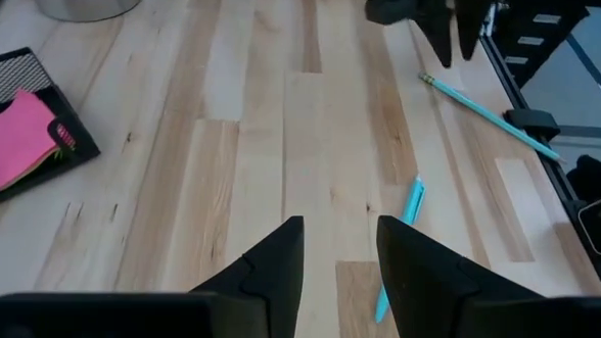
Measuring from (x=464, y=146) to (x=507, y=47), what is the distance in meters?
0.398

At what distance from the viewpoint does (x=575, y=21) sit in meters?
0.565

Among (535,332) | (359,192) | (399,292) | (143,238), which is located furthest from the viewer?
(359,192)

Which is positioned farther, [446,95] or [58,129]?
[446,95]

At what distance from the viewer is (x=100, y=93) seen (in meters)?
0.347

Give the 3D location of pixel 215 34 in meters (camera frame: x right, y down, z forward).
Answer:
(-0.106, -0.168, 0.418)

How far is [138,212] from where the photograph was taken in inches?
10.87

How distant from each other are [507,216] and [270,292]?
1.032 feet

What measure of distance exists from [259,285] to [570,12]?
0.744 metres

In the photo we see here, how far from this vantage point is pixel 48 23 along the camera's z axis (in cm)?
40.0

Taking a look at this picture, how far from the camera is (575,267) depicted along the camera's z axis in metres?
0.278

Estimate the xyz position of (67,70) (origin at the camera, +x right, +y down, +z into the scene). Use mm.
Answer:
(-248, -105, 361)

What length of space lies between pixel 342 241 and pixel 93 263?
7.59 inches

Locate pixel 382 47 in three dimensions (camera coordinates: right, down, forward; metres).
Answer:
(0.108, -0.160, 0.432)

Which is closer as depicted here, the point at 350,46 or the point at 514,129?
the point at 514,129

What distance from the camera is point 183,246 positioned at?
26.3 cm

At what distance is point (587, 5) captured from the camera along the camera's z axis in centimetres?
54.7

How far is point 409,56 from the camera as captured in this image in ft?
1.401

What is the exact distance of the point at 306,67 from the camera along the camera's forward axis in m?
0.397

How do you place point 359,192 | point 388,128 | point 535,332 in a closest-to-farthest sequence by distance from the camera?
point 535,332 → point 359,192 → point 388,128

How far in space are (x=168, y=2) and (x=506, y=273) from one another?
49.9cm

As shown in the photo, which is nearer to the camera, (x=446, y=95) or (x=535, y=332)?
(x=535, y=332)
